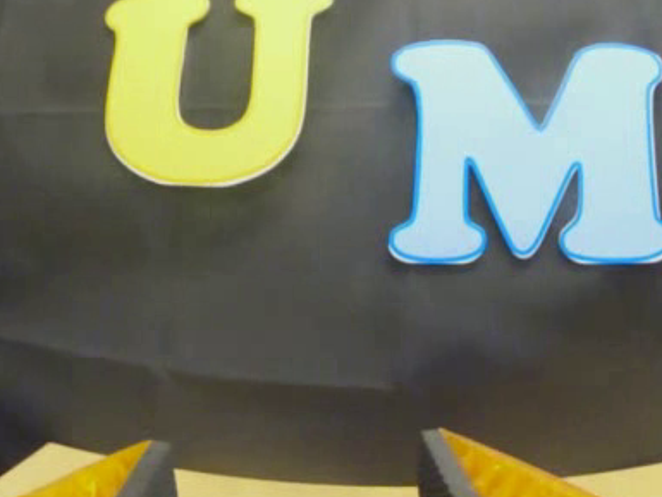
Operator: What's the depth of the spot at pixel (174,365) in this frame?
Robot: 75.8 centimetres
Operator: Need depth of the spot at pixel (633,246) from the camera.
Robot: 67.7 centimetres
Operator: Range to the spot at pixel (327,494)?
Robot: 72.4 centimetres
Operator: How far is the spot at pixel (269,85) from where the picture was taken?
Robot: 75.2 centimetres
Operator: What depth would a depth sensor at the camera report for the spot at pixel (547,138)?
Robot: 68.0 centimetres
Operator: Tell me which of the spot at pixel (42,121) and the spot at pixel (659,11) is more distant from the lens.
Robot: the spot at pixel (42,121)
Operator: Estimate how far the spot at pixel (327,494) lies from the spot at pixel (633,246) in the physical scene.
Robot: 57.8 centimetres
